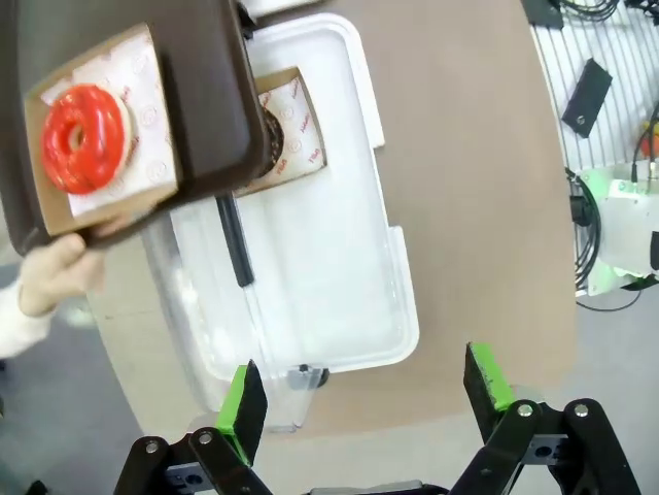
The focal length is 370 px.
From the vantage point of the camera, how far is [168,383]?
1567 mm

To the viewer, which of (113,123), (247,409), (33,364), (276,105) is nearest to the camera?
(247,409)

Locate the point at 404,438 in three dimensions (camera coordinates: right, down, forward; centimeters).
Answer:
(27.6, 67.7, 123.1)

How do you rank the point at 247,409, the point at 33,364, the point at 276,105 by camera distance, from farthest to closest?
the point at 33,364, the point at 276,105, the point at 247,409

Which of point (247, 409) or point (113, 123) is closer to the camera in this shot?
point (247, 409)

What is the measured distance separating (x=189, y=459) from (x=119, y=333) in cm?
175.7

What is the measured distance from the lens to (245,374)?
0.450 ft

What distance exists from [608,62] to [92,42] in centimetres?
81.6

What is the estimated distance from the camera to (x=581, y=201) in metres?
0.54

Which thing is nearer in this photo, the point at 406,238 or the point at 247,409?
the point at 247,409

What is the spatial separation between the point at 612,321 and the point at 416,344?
2.968 feet

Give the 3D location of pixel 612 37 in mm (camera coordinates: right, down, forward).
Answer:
(558, -423, 487)

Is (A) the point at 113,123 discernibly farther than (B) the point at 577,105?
No

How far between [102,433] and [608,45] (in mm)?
2677

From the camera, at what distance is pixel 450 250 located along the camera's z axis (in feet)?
1.53

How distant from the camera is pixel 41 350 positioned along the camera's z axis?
1.65 meters

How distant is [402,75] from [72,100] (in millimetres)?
368

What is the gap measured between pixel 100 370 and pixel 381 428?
5.558ft

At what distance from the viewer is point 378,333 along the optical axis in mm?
491

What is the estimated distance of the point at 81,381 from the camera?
165.2 cm

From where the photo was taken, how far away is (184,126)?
0.26m

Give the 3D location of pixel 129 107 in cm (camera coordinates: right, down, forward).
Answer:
(-15.3, -11.1, 24.4)

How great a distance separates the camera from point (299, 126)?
441 mm
